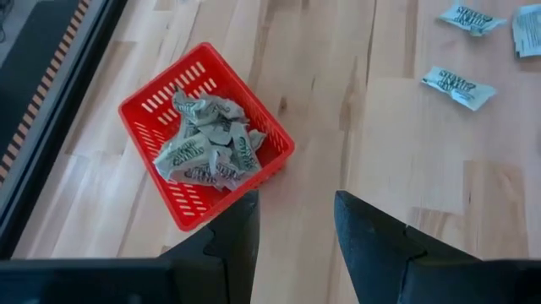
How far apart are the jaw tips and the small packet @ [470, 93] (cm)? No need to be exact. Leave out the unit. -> 23
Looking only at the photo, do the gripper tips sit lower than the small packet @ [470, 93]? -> yes
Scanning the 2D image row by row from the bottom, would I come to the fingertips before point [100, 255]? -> no
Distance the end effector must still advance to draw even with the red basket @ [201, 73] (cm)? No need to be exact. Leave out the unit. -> 20
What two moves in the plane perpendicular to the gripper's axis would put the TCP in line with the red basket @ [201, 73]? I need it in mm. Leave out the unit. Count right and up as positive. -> (-86, 38)
